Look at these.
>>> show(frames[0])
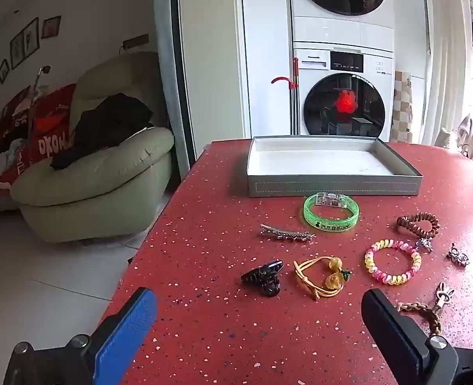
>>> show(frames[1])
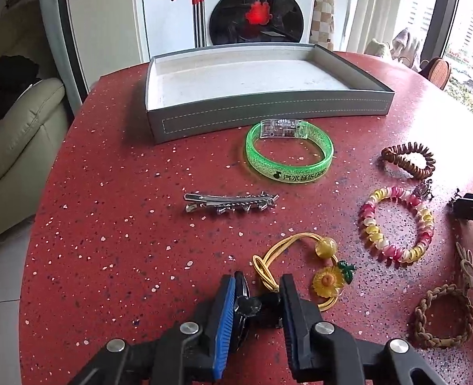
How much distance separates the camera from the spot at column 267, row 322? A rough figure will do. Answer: Around 11cm.
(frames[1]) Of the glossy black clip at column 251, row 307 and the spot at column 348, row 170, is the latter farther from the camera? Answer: yep
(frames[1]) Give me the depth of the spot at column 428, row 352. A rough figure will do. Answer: It's roughly 9cm from the lens.
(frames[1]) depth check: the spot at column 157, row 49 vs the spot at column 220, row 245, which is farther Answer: The spot at column 157, row 49 is further away.
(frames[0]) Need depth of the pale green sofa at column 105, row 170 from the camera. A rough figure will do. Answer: The pale green sofa at column 105, row 170 sits about 91cm away.
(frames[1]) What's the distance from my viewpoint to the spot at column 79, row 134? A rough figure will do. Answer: The depth is 26cm.
